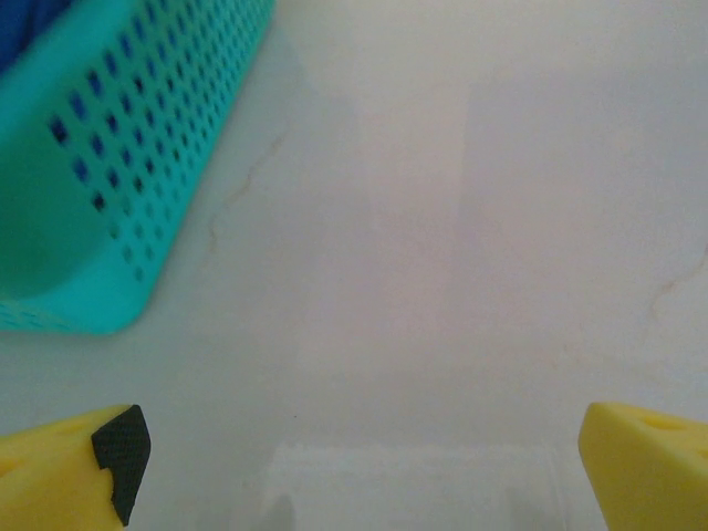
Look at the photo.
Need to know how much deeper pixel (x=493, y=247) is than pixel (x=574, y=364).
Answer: 32 mm.
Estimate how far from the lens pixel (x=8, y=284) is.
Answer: 113 mm.
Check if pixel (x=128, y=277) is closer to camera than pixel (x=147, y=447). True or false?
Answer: False.
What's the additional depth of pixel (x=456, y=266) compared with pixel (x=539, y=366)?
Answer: 28 mm.
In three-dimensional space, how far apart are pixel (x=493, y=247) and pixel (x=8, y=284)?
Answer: 163 mm.
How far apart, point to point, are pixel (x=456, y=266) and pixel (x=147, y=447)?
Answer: 125 mm.
